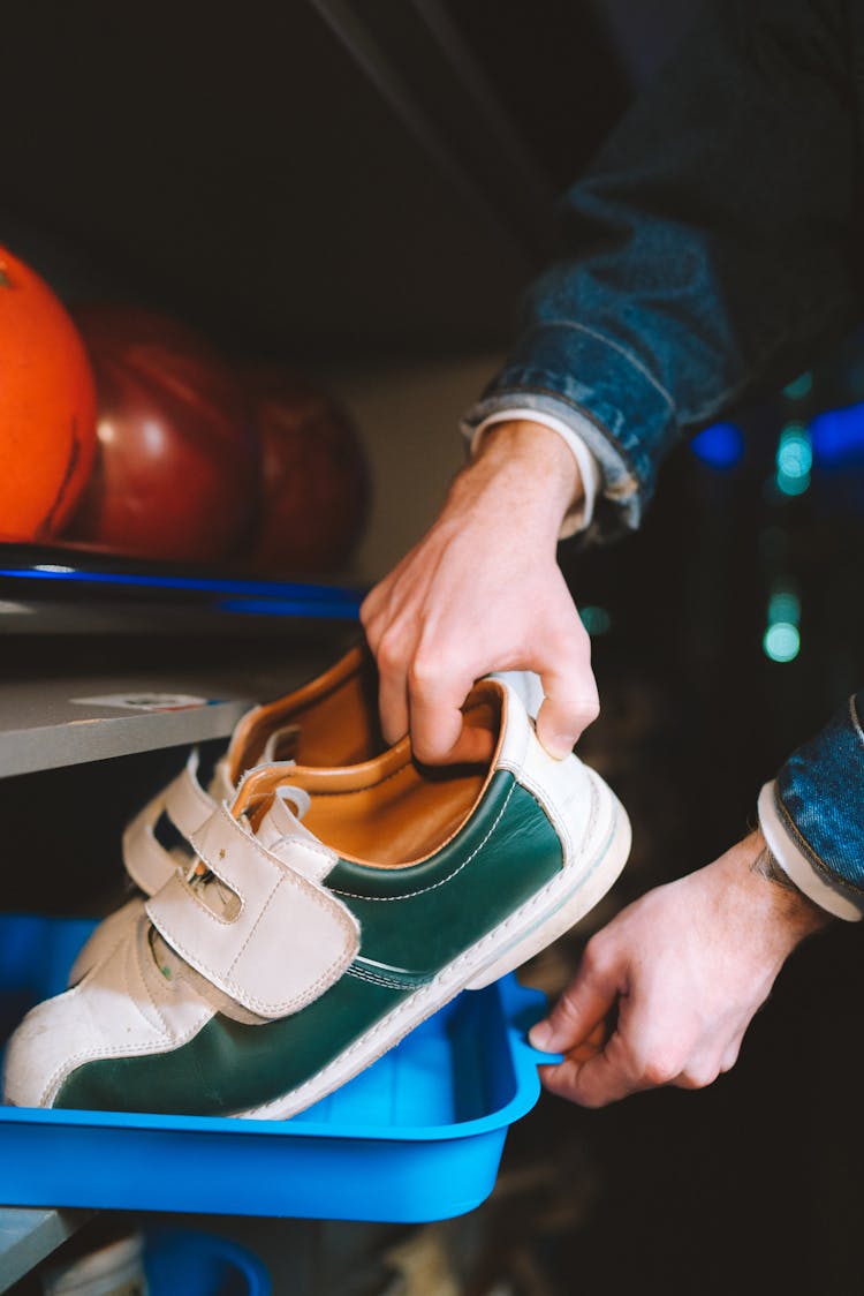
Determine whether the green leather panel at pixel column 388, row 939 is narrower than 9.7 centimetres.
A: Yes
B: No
A
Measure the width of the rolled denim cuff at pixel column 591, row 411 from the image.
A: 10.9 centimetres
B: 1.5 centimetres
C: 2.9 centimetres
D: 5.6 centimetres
A
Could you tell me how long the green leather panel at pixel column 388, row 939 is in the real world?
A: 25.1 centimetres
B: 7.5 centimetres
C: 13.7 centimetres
A
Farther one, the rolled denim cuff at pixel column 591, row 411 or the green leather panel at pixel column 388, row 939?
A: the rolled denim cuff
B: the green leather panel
A
